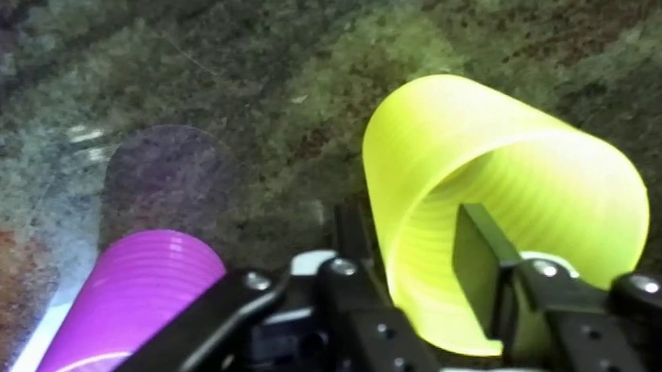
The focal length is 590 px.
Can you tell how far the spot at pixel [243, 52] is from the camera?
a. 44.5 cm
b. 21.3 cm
b. 21.3 cm
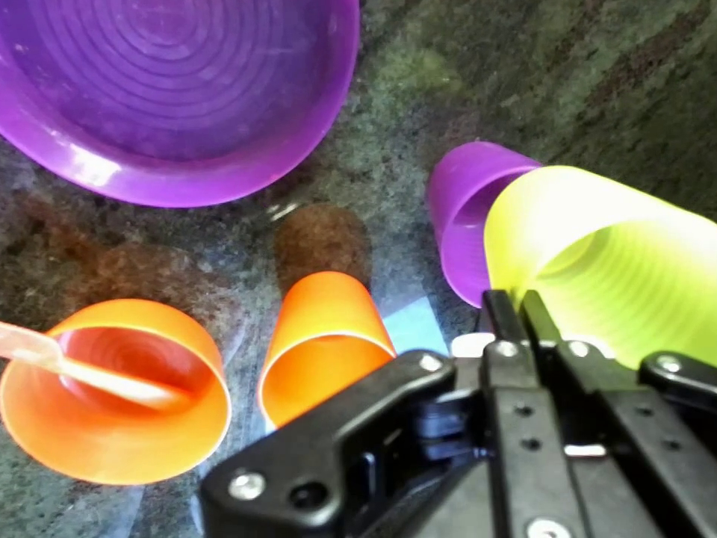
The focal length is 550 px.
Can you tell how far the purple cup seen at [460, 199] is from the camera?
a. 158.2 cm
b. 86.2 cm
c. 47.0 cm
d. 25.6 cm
d. 25.6 cm
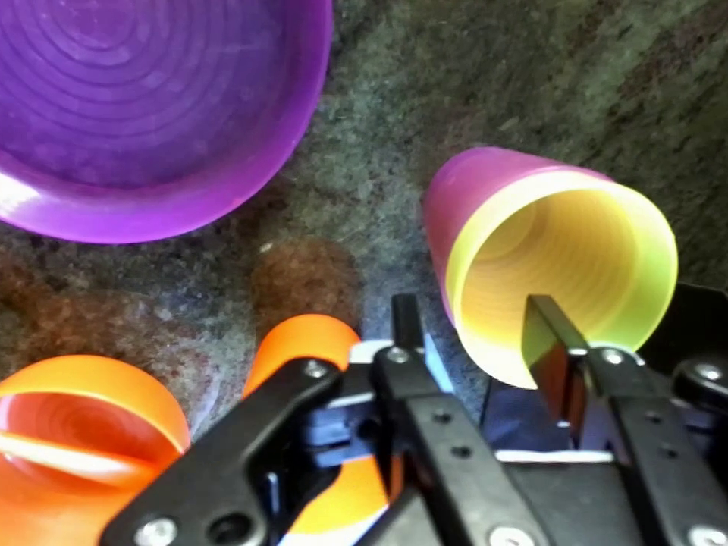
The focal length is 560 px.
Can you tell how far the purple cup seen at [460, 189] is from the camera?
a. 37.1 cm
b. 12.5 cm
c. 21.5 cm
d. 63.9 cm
c. 21.5 cm
